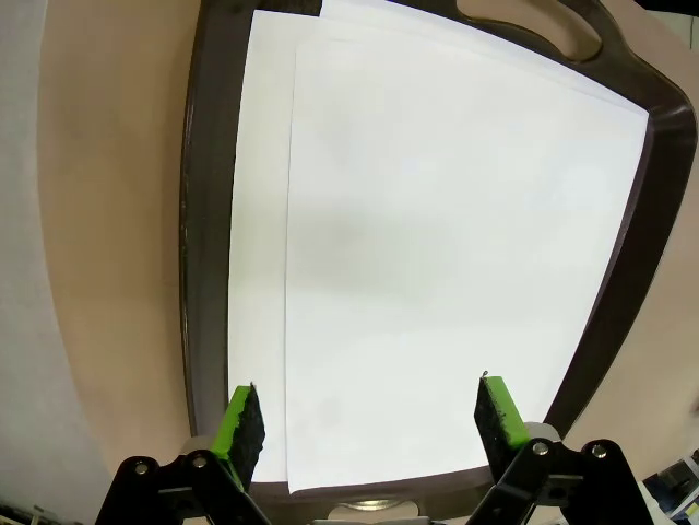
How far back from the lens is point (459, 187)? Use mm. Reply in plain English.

Relative to the camera, point (459, 187) sits at a depth of 192 mm.

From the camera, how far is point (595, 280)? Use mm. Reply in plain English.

Along the camera's viewing axis, point (595, 280) is 243 mm out.

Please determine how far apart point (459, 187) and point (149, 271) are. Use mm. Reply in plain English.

The distance from point (459, 187) to point (149, 271) is 163 mm.

